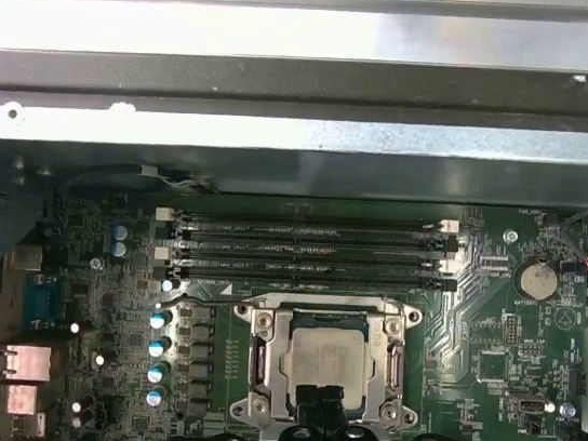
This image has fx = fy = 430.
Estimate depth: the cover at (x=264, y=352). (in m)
0.226 m.
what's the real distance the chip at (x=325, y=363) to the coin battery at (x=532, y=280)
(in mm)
120 mm.
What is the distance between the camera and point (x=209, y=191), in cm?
23.8 cm.
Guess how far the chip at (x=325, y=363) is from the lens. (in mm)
224 mm.
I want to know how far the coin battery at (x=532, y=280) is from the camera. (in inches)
9.0 in.
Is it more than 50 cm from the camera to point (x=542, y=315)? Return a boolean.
False
